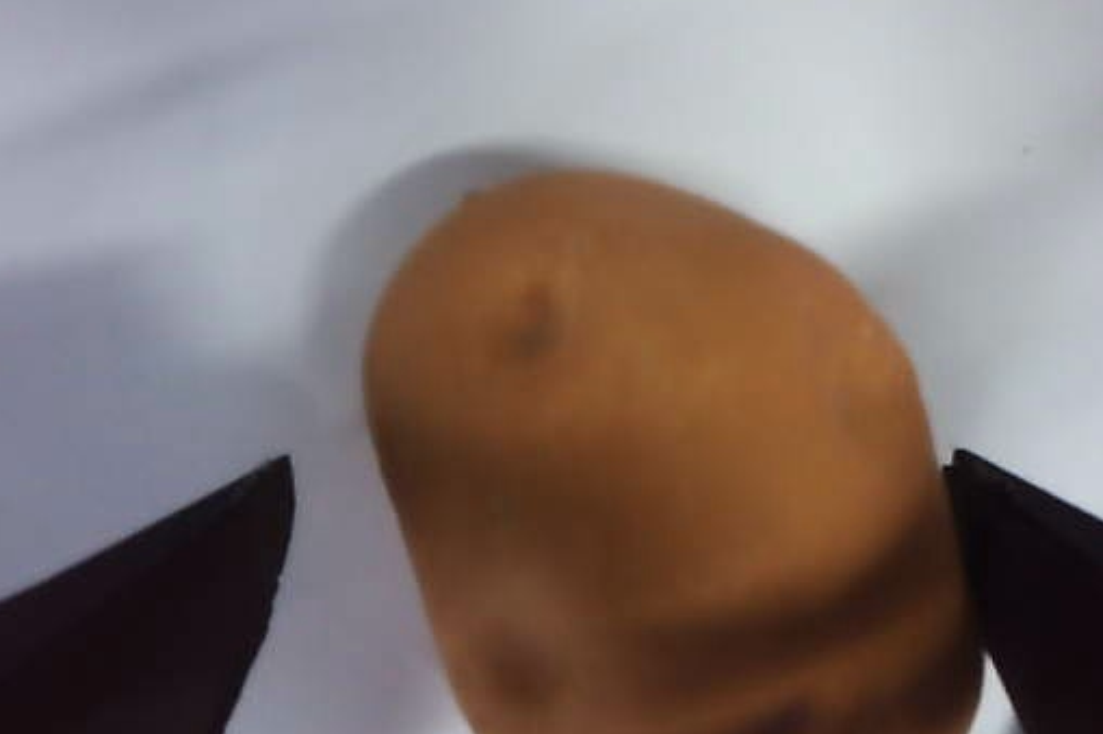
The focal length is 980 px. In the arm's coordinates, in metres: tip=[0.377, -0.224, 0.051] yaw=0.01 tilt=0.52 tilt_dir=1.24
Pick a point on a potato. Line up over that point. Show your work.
Potato: pixel (662, 494)
Where the gripper would land: (623, 487)
Offset right in the picture: about -0.002 m
Offset up in the picture: about 0.001 m
Picture right, in the arm's axes = (cos(yaw), sin(yaw)) = (cos(0.01), sin(0.01)) = (1.000, 0.010)
Picture up, in the arm's axes = (-sin(yaw), cos(yaw)) = (-0.010, 1.000)
Move = offset right * picture right + offset up * picture up = -0.002 * (1.000, 0.010) + 0.001 * (-0.010, 1.000) = (-0.002, 0.001) m
Goal = tip + move = (0.377, -0.224) + (-0.002, 0.001) = (0.375, -0.223) m
Length of the move = sqrt((-0.002)^2 + 0.001^2) = 0.002 m
Lined up before moving (within 0.02 m)? 0.002 < 0.02, so yes
